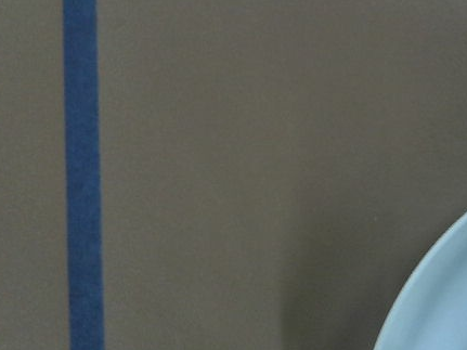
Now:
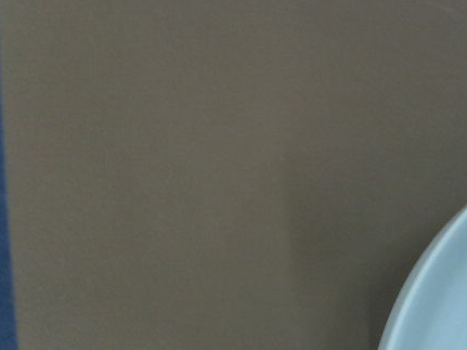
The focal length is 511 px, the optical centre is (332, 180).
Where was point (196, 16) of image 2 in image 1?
[279, 49]
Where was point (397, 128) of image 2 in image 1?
out of view
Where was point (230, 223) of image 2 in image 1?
[302, 266]
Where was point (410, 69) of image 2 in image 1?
out of view
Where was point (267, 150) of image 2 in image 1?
[344, 191]
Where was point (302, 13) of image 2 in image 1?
[389, 48]
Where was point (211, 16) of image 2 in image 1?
[295, 50]
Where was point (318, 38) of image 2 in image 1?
[403, 75]
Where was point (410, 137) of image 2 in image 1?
out of view
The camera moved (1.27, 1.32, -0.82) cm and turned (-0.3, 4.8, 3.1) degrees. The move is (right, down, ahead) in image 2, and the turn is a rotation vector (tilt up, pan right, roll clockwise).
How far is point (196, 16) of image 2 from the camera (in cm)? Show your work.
Match in image 1: (279, 49)
Lens distortion: small
With the camera's turn undone = (279, 49) rotated by (0.3, -4.8, -3.1) degrees = (228, 49)
Shift in y = 49 - 16 = 33 px
Pixels from centre = 49 - 180 = -131 px
Depth = (focal length * move down - pixels from centre * move ahead) / shift = (511 * 1.32 - (-131) * (-0.82)) / 33 = (674.52 - 107.42) / 33 = 567.1 / 33 = 17.2 cm
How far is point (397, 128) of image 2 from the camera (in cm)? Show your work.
Match in image 1: out of view, so can't triangulate
Depth ≈ 18.6 cm
